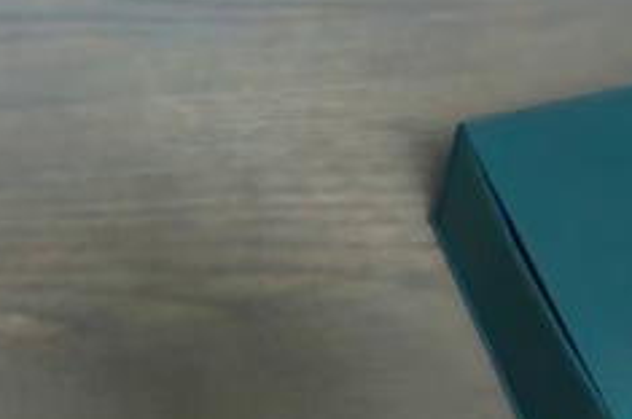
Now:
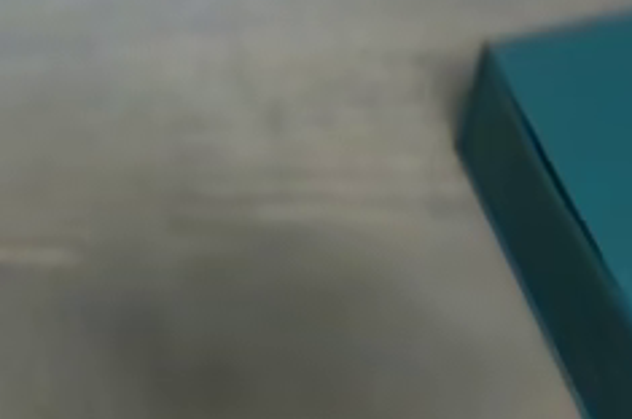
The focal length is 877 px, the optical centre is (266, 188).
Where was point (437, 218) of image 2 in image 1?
[409, 291]
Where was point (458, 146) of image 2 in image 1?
[432, 218]
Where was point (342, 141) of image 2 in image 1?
[315, 208]
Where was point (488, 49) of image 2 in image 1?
[463, 127]
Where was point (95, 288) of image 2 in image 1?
[61, 358]
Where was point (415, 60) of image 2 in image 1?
[389, 126]
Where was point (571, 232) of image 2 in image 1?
[544, 318]
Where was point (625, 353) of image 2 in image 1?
out of view
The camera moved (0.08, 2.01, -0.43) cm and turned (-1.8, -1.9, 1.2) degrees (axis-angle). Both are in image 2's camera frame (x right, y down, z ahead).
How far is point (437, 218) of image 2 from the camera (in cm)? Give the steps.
Same point in image 1: (409, 291)
Lens distortion: small
Corrected for the turn = (409, 291) rotated by (1.8, 1.9, -1.2) degrees = (440, 260)
Disparity in y = 260 - 218 = 42 px
Pixels from centre = 260 - 188 = 72 px
Depth = (focal length · move down - pixels from centre · move ahead) / disparity = (877 · 2.01 - 72 · (-0.43)) / 42 = (1762.77 - (-30.96)) / 42 = 1793.73 / 42 = 42.7 cm
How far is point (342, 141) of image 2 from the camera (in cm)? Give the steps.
Same point in image 1: (315, 208)
Lens distortion: small
Corrected for the turn = (315, 208) rotated by (1.8, 1.9, -1.2) degrees = (344, 179)
Disparity in y = 179 - 141 = 38 px
Pixels from centre = 179 - 188 = -9 px
Depth = (focal length · move down - pixels from centre · move ahead) / disparity = (877 · 2.01 - (-9) · (-0.43)) / 38 = (1762.77 - 3.87) / 38 = 1758.9 / 38 = 46.3 cm
